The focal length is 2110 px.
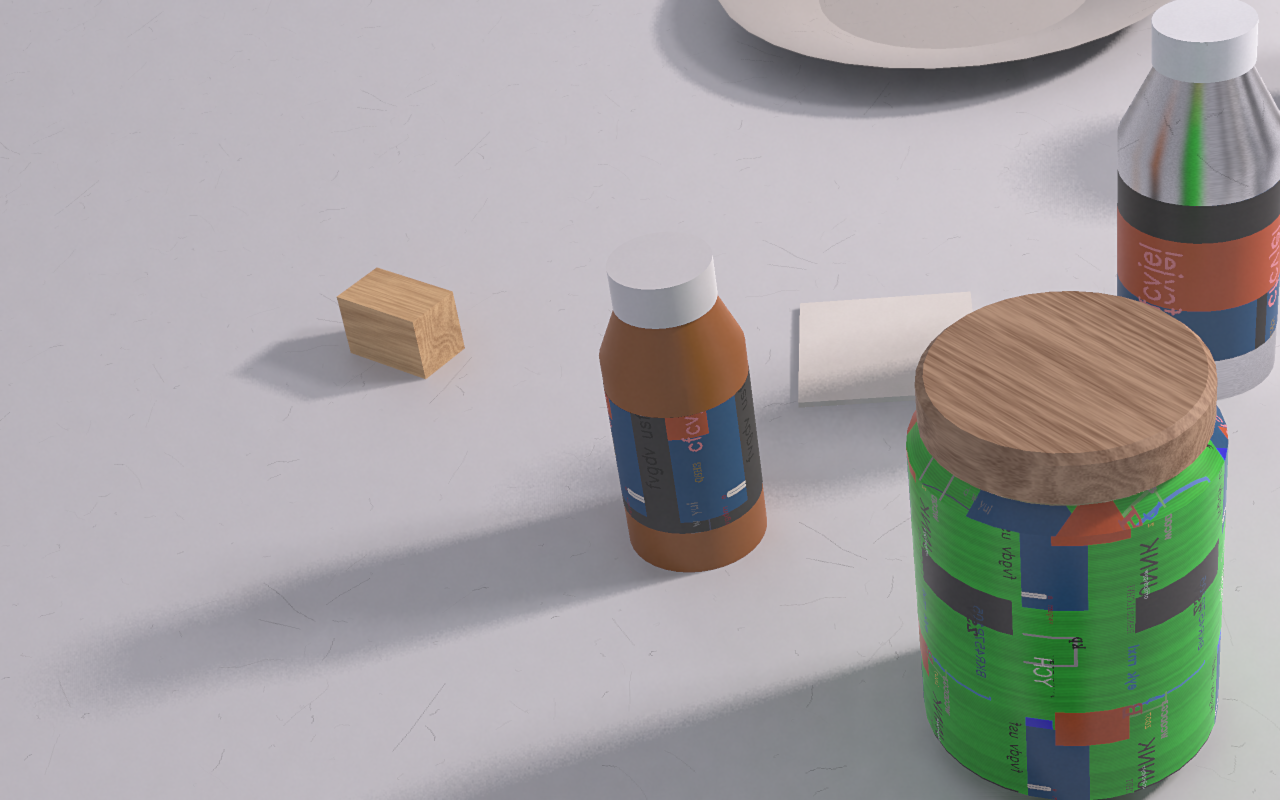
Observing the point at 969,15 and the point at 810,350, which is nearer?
the point at 810,350

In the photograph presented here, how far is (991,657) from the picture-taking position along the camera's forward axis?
51.0 centimetres

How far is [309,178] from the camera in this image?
859mm

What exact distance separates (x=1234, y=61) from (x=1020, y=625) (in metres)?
0.202

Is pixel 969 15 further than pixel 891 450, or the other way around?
pixel 969 15

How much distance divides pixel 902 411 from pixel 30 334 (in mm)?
331

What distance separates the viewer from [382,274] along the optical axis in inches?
29.25

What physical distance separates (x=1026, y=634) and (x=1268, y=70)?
0.408 meters

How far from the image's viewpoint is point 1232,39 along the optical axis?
60.1 centimetres

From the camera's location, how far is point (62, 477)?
0.709 metres

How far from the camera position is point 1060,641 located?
49.7cm

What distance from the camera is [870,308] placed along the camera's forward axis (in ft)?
2.379

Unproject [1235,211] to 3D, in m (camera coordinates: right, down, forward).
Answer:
(0.176, -0.056, 0.623)

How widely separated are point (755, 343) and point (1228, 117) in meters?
0.181

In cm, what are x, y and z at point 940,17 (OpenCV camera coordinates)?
(12.7, -16.2, 89.4)

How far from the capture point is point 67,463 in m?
0.716

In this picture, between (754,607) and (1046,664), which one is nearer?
(1046,664)
